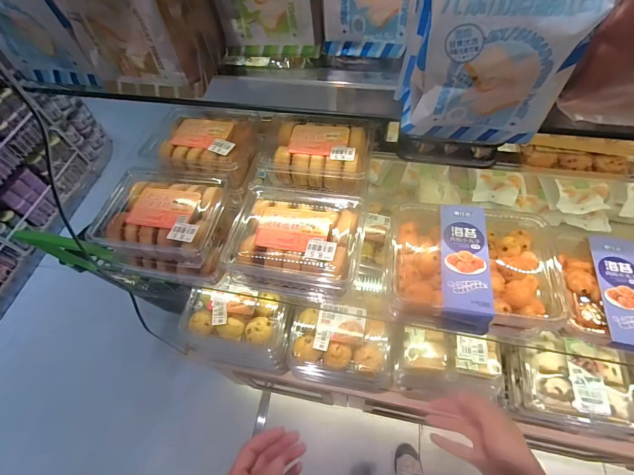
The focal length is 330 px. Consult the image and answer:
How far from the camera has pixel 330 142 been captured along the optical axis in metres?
0.557

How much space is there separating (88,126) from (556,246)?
6.963 ft

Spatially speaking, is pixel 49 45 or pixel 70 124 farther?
pixel 70 124

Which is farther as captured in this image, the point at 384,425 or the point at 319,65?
the point at 384,425

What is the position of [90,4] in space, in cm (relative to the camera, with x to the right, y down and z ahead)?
(-19.7, -20.3, 28.9)

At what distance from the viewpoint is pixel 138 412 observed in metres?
1.394

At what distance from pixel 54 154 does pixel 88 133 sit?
24.4 centimetres

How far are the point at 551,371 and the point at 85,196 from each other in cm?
203.3

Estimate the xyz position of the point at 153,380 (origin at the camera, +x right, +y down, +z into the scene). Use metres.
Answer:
(-0.726, 0.636, 1.478)

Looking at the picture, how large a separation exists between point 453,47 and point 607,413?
72.3 cm

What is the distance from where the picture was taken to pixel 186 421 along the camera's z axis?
1473mm

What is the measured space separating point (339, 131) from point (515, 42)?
37.4 cm

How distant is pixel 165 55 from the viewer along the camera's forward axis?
316 mm

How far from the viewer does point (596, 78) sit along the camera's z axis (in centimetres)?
27.4

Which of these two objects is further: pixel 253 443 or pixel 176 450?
pixel 176 450

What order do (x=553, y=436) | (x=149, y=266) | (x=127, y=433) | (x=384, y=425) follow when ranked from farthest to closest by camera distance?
(x=127, y=433), (x=384, y=425), (x=553, y=436), (x=149, y=266)

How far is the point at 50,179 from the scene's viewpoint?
1523 millimetres

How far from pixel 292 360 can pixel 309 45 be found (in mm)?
574

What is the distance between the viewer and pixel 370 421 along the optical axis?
1244mm

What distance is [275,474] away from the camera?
313mm

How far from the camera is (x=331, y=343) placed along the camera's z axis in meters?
0.689

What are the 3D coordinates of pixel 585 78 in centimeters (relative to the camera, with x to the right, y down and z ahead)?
(22.5, -13.3, 27.8)

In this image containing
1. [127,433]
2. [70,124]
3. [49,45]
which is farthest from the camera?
[70,124]
